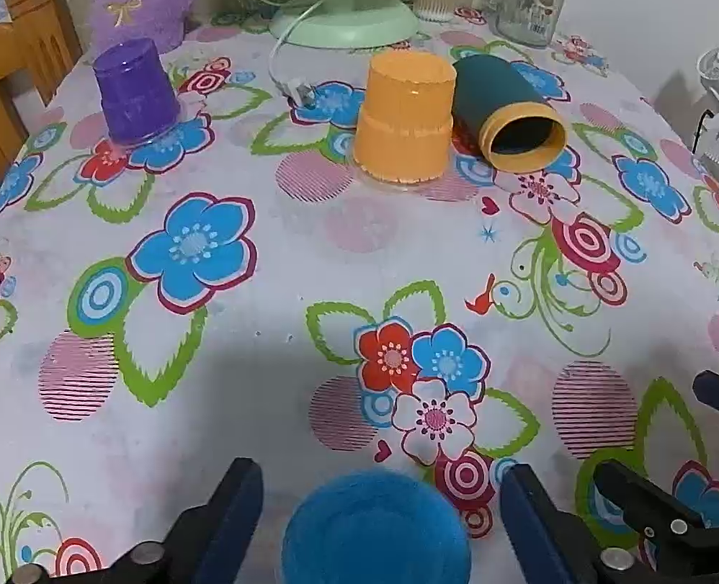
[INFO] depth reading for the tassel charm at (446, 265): Not visible.
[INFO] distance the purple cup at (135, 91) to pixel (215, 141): 8.0cm.
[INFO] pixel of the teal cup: (506, 111)
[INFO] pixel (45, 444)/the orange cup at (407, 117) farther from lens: The orange cup at (407, 117).
